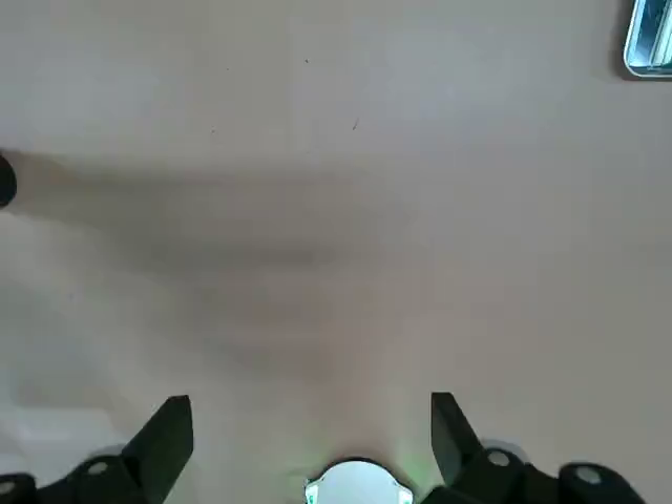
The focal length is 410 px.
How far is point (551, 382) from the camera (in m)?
0.622
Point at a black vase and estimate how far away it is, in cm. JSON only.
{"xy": [7, 177], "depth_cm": 57.5}
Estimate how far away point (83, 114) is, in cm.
55.2
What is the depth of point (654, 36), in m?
0.471
